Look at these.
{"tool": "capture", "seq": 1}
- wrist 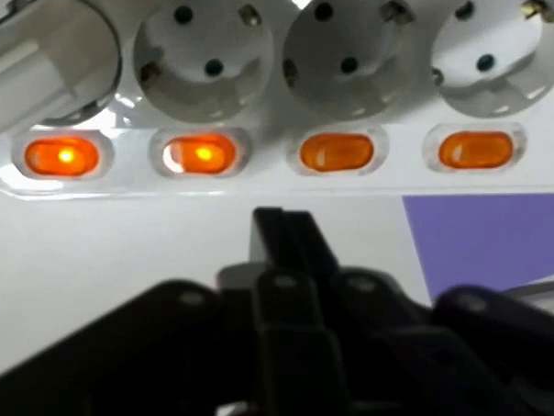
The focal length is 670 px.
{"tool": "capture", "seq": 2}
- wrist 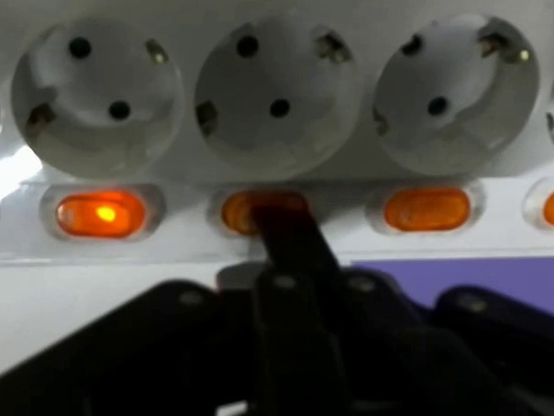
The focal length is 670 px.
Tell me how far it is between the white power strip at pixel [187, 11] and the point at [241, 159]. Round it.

4 cm.

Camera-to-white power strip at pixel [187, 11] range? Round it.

15 cm.

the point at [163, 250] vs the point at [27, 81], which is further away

The point at [163, 250].

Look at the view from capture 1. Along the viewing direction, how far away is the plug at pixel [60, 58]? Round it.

16 cm.

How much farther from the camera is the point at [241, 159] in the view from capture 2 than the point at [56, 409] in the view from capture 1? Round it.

8 cm.

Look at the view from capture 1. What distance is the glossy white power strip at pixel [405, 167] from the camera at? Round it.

22 cm.

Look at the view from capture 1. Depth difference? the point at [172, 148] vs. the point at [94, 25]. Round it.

3 cm.

